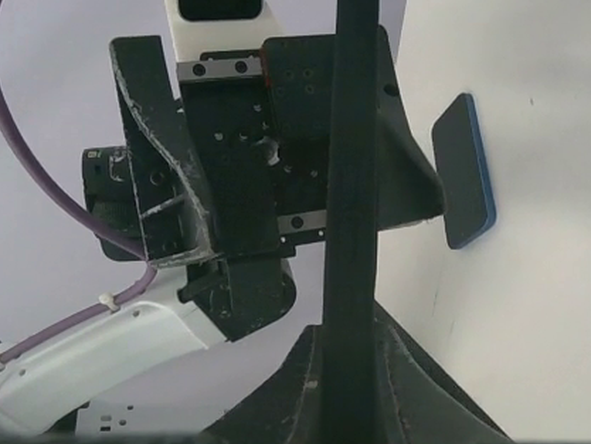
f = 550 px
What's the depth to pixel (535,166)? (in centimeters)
Somewhere near 43.4 cm.
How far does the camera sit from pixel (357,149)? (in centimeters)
That's 13.8 cm.
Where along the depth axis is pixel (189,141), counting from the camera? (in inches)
Somewhere near 9.1 in.
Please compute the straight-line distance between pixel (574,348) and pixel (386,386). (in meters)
Straight line: 0.341 m.
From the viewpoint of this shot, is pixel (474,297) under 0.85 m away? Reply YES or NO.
YES
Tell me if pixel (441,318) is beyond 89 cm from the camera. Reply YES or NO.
NO
